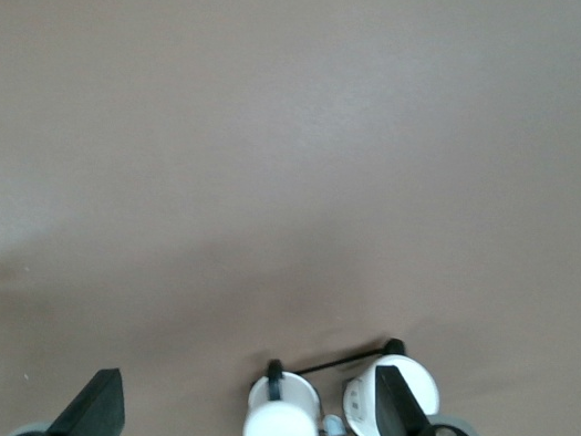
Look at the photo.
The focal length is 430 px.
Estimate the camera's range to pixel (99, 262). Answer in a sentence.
The depth is 62.9 cm.

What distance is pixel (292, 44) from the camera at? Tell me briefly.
58.7 cm or so.

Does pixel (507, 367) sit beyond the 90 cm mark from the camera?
No

